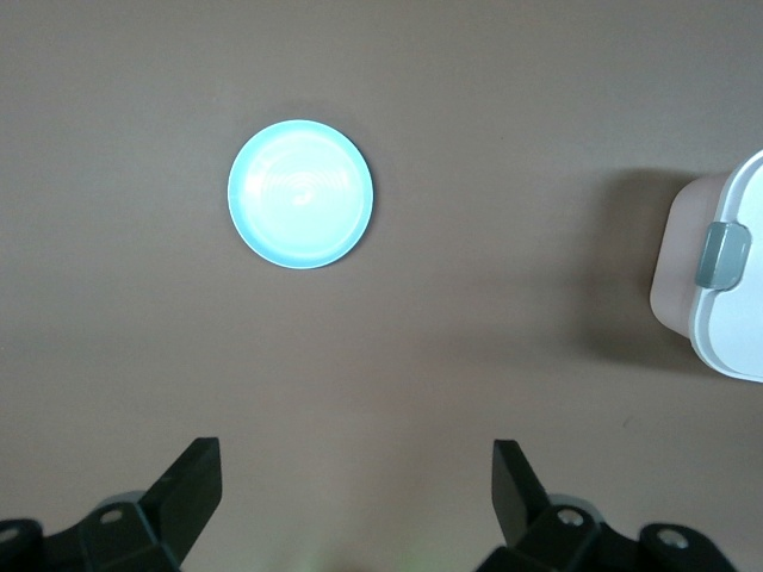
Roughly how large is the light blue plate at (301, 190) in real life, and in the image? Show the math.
Physical size ≈ 18.5 cm
Opposite edges: (300, 120), (300, 268)
Size in the image = 268 − 120 = 148 px
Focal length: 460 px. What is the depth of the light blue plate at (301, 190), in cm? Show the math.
Distance from the camera = focal length × physical size ÷ size in the image = 460 × 18.5 ÷ 148 = 57.5 cm
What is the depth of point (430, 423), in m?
0.645
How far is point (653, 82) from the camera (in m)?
0.563
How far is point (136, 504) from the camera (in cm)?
11.6
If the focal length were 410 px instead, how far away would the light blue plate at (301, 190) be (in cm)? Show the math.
Distance from the camera = focal length × physical size ÷ size in the image = 410 × 18.5 ÷ 148 = 51.2 cm
